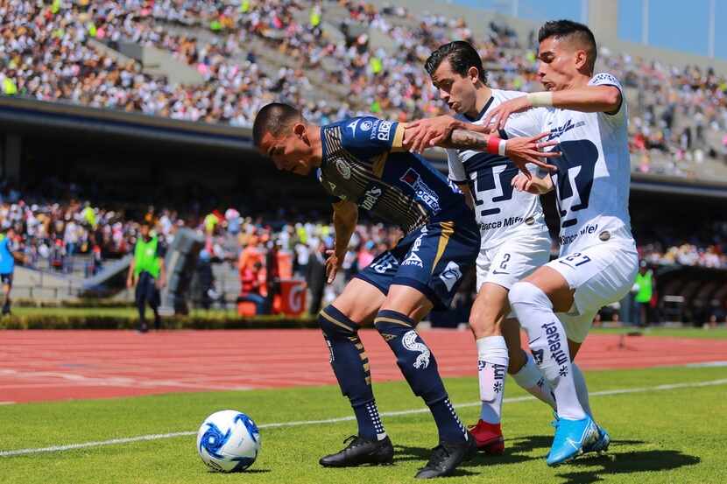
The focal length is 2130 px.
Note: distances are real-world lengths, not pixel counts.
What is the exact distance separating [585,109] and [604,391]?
12564 mm

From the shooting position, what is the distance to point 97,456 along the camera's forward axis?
489 inches

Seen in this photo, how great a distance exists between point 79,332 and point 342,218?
29.9 m

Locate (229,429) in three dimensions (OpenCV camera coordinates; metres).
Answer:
(-0.73, 1.02, 11.59)

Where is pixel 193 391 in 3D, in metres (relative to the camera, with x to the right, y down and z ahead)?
(-1.78, 1.57, 22.27)

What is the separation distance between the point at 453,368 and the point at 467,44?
17664 millimetres

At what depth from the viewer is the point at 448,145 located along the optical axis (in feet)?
36.2

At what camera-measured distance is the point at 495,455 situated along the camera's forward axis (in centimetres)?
1301

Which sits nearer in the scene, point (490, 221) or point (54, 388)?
point (490, 221)

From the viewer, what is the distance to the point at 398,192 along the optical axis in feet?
39.8

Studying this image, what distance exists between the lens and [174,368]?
1120 inches

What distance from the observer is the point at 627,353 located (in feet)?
135

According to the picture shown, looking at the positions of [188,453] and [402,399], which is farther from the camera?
[402,399]

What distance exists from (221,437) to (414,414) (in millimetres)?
6413

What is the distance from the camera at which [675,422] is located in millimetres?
16625

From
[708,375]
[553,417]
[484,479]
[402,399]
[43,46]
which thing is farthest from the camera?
[43,46]

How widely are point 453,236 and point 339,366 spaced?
1026 millimetres

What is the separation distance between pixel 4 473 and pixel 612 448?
13.5 feet

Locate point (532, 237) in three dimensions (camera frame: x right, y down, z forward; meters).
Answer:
(1.11, -0.03, 13.87)

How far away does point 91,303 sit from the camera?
196 ft

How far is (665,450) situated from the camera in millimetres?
13195

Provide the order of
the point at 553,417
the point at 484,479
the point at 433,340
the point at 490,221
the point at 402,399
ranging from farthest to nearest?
1. the point at 433,340
2. the point at 402,399
3. the point at 553,417
4. the point at 490,221
5. the point at 484,479

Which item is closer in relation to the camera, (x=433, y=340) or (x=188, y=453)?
(x=188, y=453)
